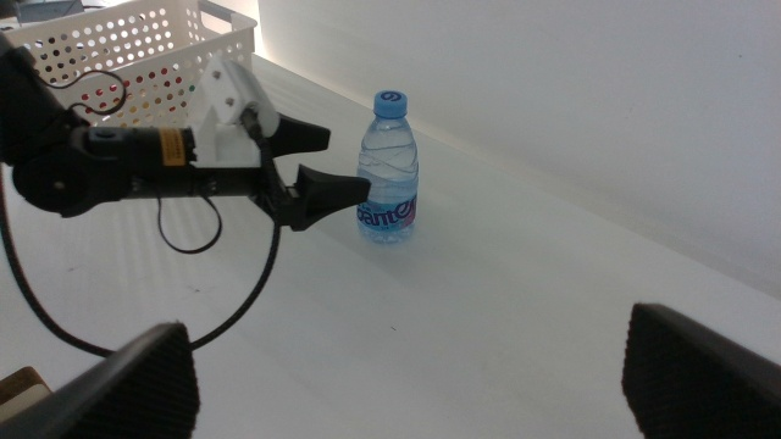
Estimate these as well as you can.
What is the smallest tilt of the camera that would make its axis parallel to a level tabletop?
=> 38 deg
